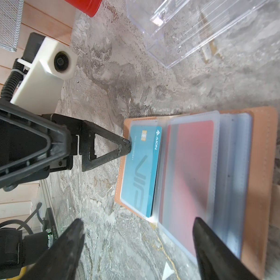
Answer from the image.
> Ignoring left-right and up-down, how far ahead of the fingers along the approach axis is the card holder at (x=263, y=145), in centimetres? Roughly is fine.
2 centimetres
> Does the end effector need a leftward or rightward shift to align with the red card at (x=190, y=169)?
Right
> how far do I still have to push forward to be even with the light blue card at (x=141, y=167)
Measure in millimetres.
79 millimetres
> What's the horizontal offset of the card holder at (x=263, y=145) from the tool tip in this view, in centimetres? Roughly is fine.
Right by 8 centimetres
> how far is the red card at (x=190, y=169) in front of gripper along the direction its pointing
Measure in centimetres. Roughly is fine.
4 centimetres
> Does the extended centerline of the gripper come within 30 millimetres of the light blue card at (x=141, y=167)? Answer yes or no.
Yes
